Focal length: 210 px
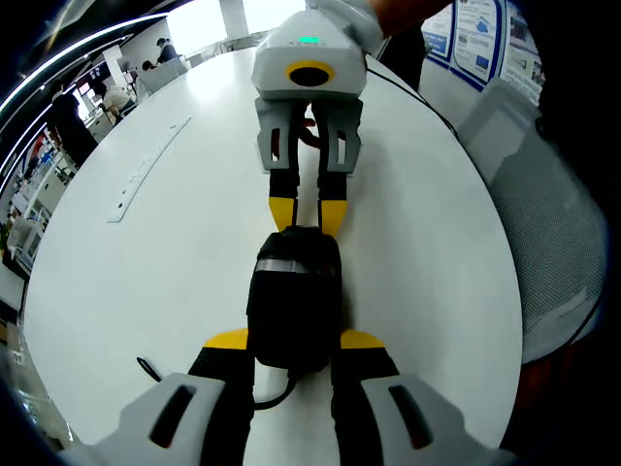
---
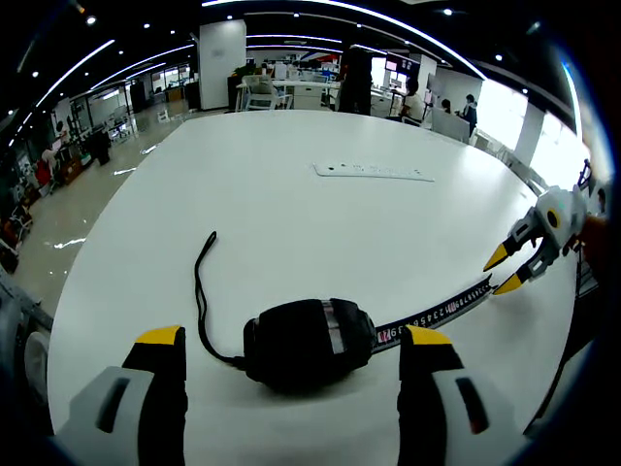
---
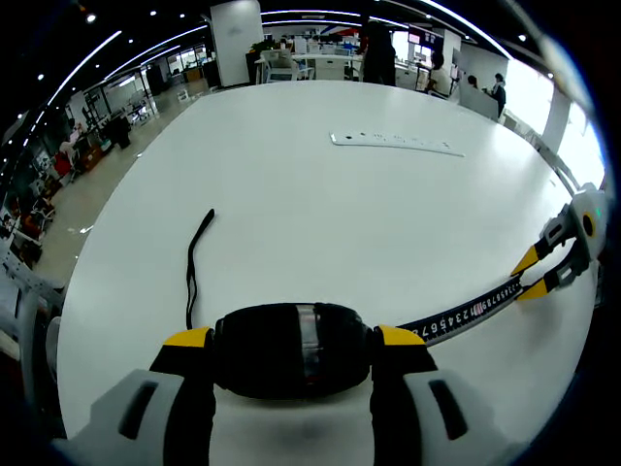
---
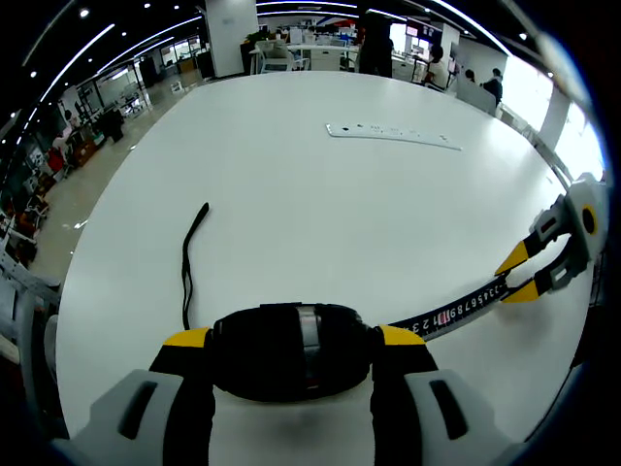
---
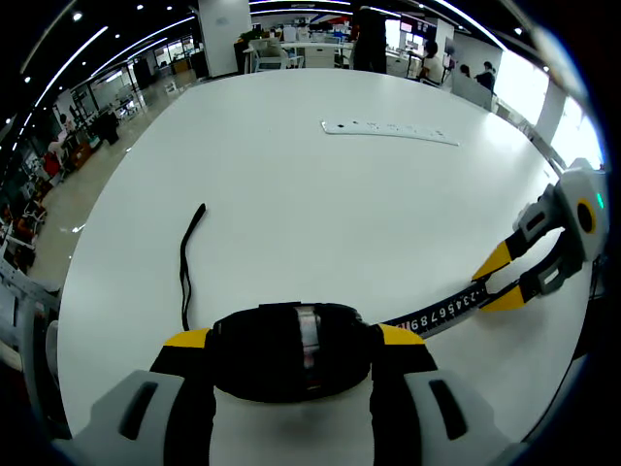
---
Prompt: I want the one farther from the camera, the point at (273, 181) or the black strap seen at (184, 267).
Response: The point at (273, 181).

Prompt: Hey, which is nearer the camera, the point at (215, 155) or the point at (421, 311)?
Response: The point at (421, 311).

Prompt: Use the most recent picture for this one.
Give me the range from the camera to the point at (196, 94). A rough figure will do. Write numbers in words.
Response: Fifty-one centimetres.

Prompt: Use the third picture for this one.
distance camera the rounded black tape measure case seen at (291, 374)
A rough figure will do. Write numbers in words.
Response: Six centimetres.

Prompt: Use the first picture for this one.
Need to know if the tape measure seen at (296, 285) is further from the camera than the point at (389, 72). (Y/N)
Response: N.

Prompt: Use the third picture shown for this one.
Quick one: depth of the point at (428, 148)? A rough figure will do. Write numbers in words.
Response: Thirty-one centimetres.

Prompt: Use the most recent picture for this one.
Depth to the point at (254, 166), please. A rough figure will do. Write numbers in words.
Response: Twenty-five centimetres.

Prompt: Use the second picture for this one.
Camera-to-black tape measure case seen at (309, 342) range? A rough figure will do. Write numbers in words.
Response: Nine centimetres.

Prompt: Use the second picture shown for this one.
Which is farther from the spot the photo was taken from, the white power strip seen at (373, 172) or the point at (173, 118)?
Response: The point at (173, 118).

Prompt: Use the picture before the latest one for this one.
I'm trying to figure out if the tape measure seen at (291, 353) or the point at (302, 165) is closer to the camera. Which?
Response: The tape measure seen at (291, 353).

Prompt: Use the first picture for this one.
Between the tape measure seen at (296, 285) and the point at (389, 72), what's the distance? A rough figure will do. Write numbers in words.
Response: Eighty-one centimetres.

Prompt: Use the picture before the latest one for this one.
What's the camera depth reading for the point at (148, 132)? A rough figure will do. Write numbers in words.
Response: Thirty-eight centimetres.

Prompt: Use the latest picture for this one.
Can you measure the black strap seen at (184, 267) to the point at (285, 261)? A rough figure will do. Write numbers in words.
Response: Ten centimetres.

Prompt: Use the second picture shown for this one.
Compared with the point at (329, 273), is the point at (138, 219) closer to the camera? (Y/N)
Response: N.

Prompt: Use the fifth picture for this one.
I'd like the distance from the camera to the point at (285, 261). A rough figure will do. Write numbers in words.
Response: Eighteen centimetres.

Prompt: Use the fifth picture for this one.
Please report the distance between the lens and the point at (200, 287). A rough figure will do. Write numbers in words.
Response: Sixteen centimetres.

